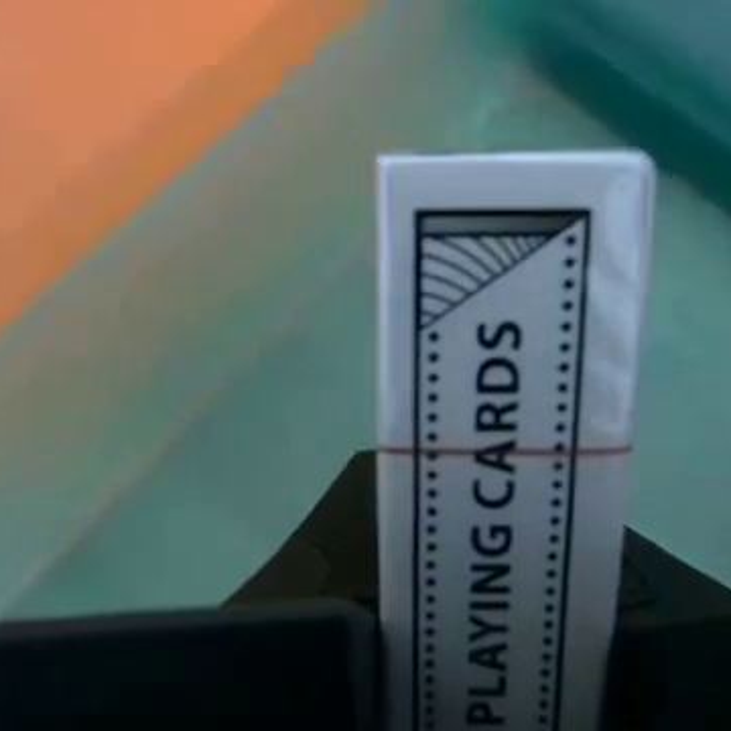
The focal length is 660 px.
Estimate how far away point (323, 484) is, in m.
0.161
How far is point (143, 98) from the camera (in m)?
0.195
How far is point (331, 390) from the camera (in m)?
0.169
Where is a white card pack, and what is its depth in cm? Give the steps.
Location: (512, 230)
Edges: (380, 440), (630, 440)
Apparent size = 630 - 380 = 250 px
Physical size ≈ 2.0 cm
Depth = focal length · physical size / apparent size = 660 · 2.0 / 250 = 5.3 cm
